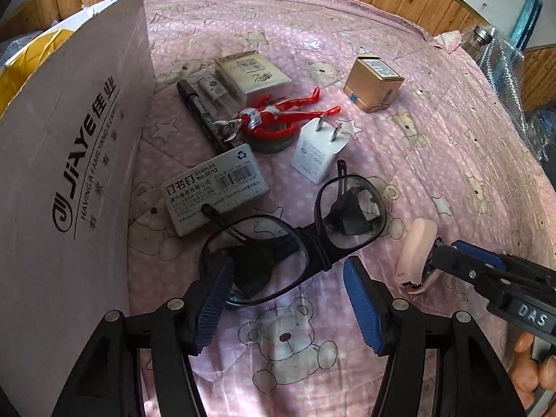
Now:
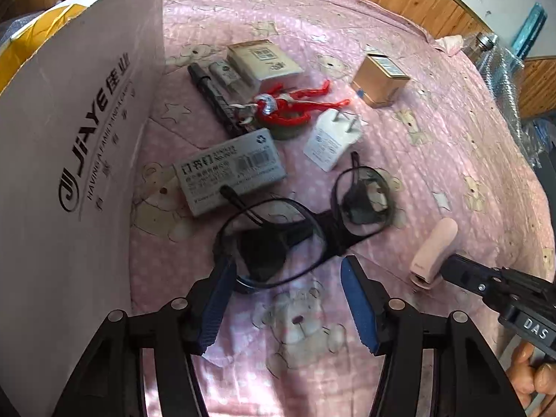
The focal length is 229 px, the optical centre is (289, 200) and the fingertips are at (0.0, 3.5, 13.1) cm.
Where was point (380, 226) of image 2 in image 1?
[372, 236]
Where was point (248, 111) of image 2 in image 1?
[233, 127]
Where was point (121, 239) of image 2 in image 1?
[116, 256]
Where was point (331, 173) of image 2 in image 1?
[320, 185]
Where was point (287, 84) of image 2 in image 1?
[274, 95]
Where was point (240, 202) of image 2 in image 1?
[221, 220]
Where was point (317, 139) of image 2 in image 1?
[301, 151]
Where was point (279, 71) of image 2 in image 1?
[265, 83]
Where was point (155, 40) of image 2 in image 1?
[140, 61]
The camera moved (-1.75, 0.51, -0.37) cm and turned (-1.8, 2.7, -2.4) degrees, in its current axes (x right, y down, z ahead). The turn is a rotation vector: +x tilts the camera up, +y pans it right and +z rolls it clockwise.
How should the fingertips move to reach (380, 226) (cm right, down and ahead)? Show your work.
Match in image 1: (372, 236)
Lens distortion: small
Without the rotation = (372, 236) rotated by (1.8, -2.7, 2.4) degrees = (358, 231)
Disparity in x = 358 − 380 = -22 px
Pixels from centre = 358 − 289 = 69 px
Depth = (focal length × move right − pixels from centre × move ahead) / disparity = (229 × (-1.75) − 69 × (-0.37)) / (-22) = (-400.75 − (-25.53)) / (-22) = -375.22 / (-22) = 17.1 cm
Right of the camera ≈ 7.2 cm
Down from the camera ≈ 2.1 cm
Offset = (right, down, depth) − fingertips = (7.2, 2.1, 17.1) − (0.0, 3.5, 13.1) = (7.2, -1.4, 4.0) cm
Would closing now pinch that exact spot? no
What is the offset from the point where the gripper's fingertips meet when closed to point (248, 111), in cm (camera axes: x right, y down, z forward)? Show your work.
Match in image 1: (233, 127)
Lens distortion: small
Without the rotation = (233, 127) rotated by (1.8, -2.7, 2.4) degrees = (224, 115)
Disparity in x = 224 − 248 = -24 px
Pixels from centre = 224 − 289 = -65 px
Depth = (focal length × move right − pixels from centre × move ahead) / disparity = (229 × (-1.75) − (-65) × (-0.37)) / (-24) = (-400.75 − 24.05) / (-24) = -424.8 / (-24) = 17.7 cm
Right of the camera ≈ -3.3 cm
Down from the camera ≈ -7.3 cm
Offset = (right, down, depth) − fingertips = (-3.3, -7.3, 17.7) − (0.0, 3.5, 13.1) = (-3.3, -10.8, 4.6) cm
Would closing now pinch that exact spot? no
